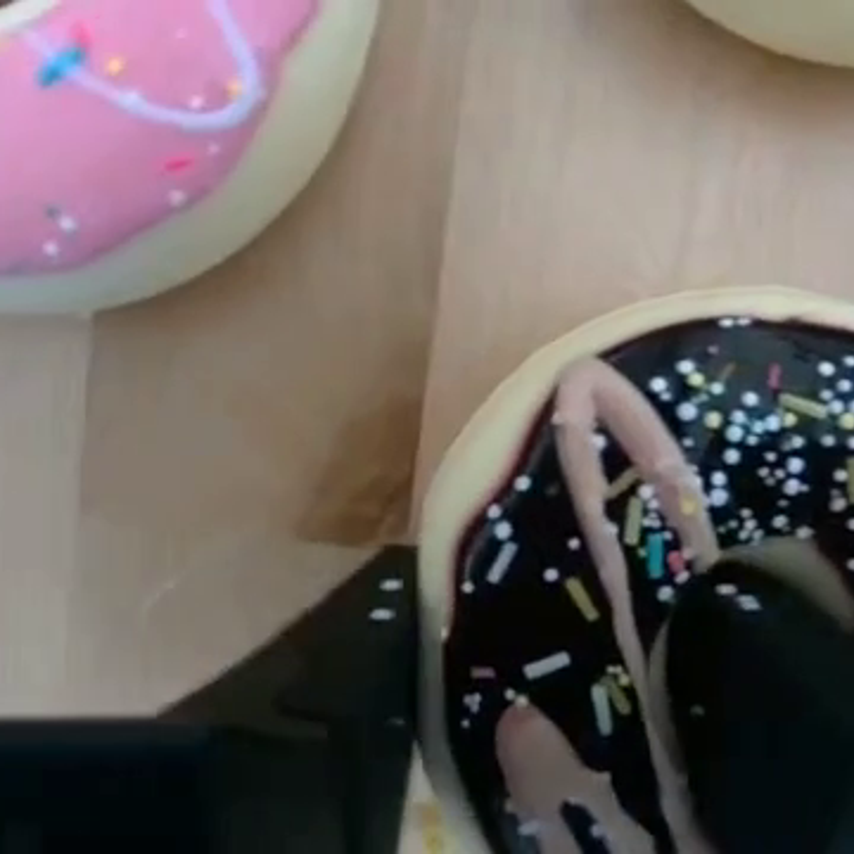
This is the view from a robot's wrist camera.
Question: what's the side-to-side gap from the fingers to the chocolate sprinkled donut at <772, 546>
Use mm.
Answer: right by 20 millimeters

